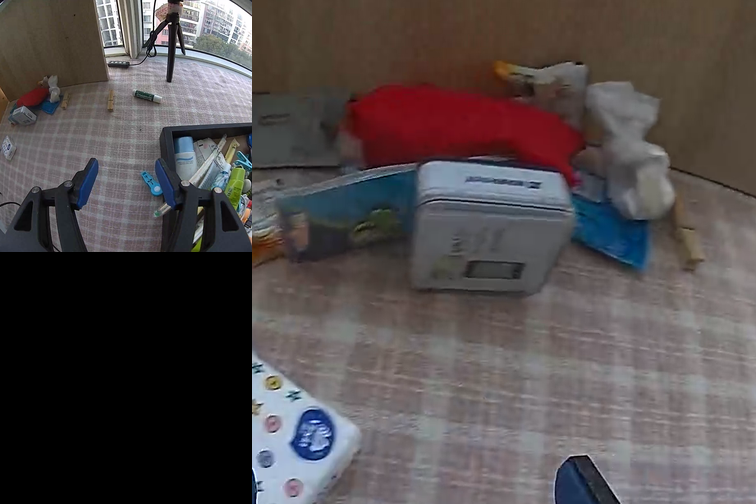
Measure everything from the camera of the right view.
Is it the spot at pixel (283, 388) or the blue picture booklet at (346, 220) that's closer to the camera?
the spot at pixel (283, 388)
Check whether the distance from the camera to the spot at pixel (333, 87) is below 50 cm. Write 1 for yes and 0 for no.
1
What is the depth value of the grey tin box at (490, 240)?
roughly 21.5 cm
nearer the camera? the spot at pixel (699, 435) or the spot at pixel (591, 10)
the spot at pixel (699, 435)
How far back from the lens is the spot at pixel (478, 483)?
roughly 19.6 cm
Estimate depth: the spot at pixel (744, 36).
roughly 28.3 cm
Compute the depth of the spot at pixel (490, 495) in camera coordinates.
roughly 19.4 cm
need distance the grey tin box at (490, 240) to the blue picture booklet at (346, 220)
roughly 6.4 cm
